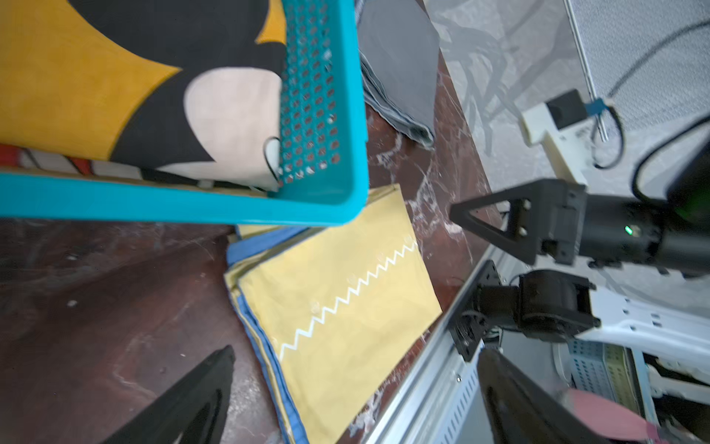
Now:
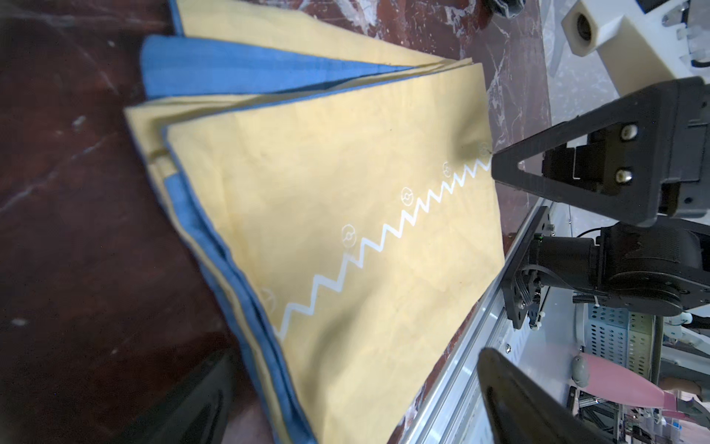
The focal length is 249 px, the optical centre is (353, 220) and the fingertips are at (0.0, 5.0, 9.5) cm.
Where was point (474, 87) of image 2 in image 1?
[394, 205]
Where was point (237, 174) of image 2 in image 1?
[260, 289]
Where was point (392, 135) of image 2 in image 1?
[337, 248]
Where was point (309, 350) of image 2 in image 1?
[295, 369]
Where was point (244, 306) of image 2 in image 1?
[264, 345]
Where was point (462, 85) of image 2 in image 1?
[385, 206]
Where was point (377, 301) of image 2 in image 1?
[334, 342]
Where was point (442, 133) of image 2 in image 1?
[375, 236]
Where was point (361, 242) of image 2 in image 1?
[322, 309]
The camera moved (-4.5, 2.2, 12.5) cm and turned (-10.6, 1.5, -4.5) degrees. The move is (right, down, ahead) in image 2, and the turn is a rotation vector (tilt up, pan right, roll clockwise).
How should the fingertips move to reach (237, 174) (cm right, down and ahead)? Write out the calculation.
In image 1: (260, 289)
Lens distortion: small, but non-square pixels can throw off triangulation
Depth by eye ~ 8.7 cm
Right of the camera = (x - centre x) * depth / focal length = (237 - 353) * 8.7 / 249 = -4.1 cm
Down from the camera = (y - centre y) * depth / focal length = (174 - 220) * 8.7 / 249 = -1.6 cm
From the fingertips = (right, down, depth) - fingertips = (-4.1, -1.6, 8.7) - (0.0, 5.0, 9.5) = (-4.1, -6.6, -0.8) cm
If I closed now, would that point be between the fingertips? no
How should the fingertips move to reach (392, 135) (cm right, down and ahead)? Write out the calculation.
In image 1: (337, 248)
Lens distortion: small, but non-square pixels can throw off triangulation
Depth by eye ~ 14.5 cm
Right of the camera ~ 2.3 cm
Down from the camera ~ -4.7 cm
From the fingertips = (right, down, depth) - fingertips = (2.3, -4.7, 14.5) - (0.0, 5.0, 9.5) = (2.3, -9.7, 5.0) cm
If I closed now, would that point be between the fingertips? no
